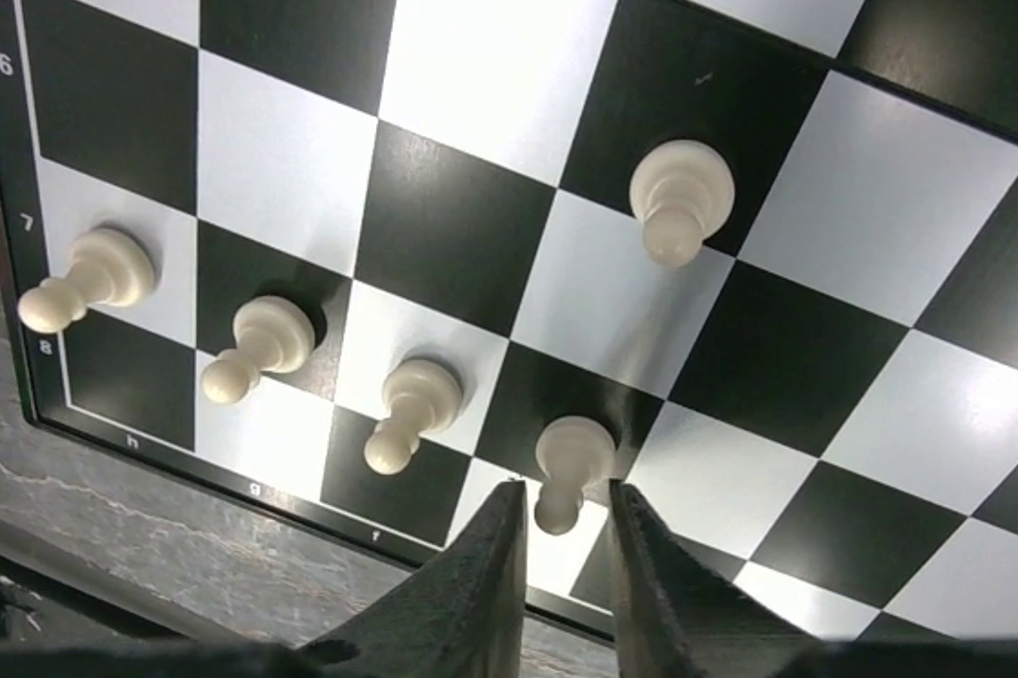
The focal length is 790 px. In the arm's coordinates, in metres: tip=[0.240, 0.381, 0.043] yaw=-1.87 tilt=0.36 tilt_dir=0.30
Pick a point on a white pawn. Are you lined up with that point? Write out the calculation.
White pawn: at (111, 275)
Spot straight below the gripper: (565, 501)
Offset right in the image ≈ -0.090 m
Offset up in the image ≈ 0.037 m
Image right, in the arm's axes = (cos(yaw), sin(yaw)) = (cos(-1.87), sin(-1.87)) = (-0.295, -0.956)
Image up, in the arm's axes = (-sin(yaw), cos(yaw)) = (0.956, -0.295)
Move = offset right × image right + offset up × image up = -0.090 × (-0.295, -0.956) + 0.037 × (0.956, -0.295) = (0.062, 0.075) m
Target = tip + move = (0.240, 0.381) + (0.062, 0.075) = (0.302, 0.456) m
Distance to move = √(0.062² + 0.075²) = 0.097 m
Lined up (within 0.02 m)? 0.097 ≥ 0.02, so no
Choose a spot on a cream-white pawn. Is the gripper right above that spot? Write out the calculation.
Cream-white pawn: at (271, 326)
Spot straight below the gripper: (565, 501)
Offset right in the image ≈ -0.059 m
Offset up in the image ≈ 0.028 m
Image right, in the arm's axes = (cos(yaw), sin(yaw)) = (cos(-1.87), sin(-1.87)) = (-0.295, -0.956)
Image up, in the arm's axes = (-sin(yaw), cos(yaw)) = (0.956, -0.295)
Move = offset right × image right + offset up × image up = -0.059 × (-0.295, -0.956) + 0.028 × (0.956, -0.295) = (0.044, 0.048) m
Target = tip + move = (0.240, 0.381) + (0.044, 0.048) = (0.284, 0.429) m
Distance to move = √(0.044² + 0.048²) = 0.065 m
Lined up (within 0.02 m)? 0.065 ≥ 0.02, so no
